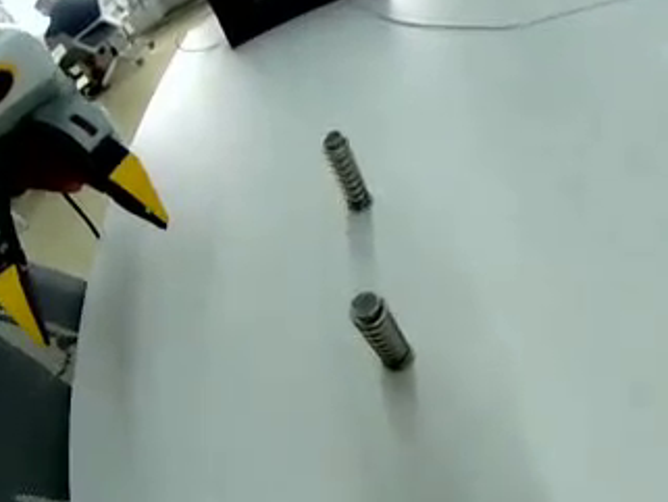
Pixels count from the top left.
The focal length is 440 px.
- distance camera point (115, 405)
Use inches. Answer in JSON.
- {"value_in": 10.7}
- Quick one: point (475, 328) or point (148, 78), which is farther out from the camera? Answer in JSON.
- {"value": "point (148, 78)"}
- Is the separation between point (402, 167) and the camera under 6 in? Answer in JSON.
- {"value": false}
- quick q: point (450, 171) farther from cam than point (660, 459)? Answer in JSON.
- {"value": true}
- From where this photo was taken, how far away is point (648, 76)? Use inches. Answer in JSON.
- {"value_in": 11.2}
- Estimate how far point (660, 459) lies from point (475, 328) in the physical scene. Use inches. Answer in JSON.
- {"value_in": 4.4}
